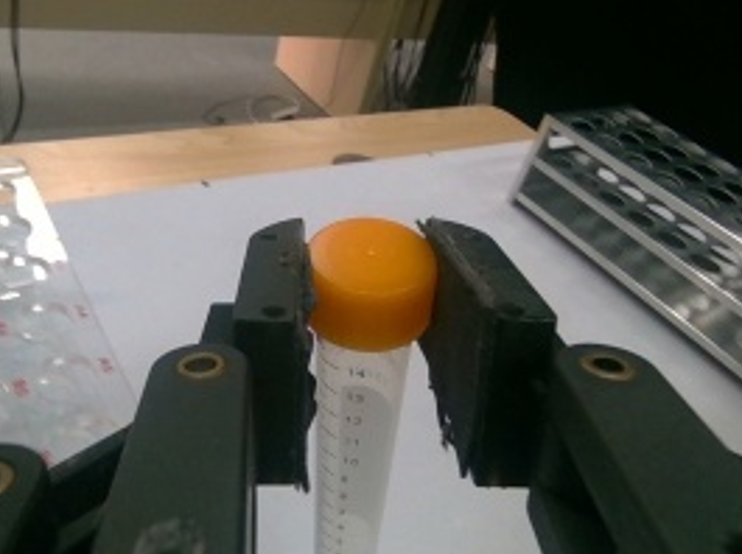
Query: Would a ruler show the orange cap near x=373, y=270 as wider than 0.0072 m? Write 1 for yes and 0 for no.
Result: 1
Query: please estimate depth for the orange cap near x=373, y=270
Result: Roughly 9.2 cm
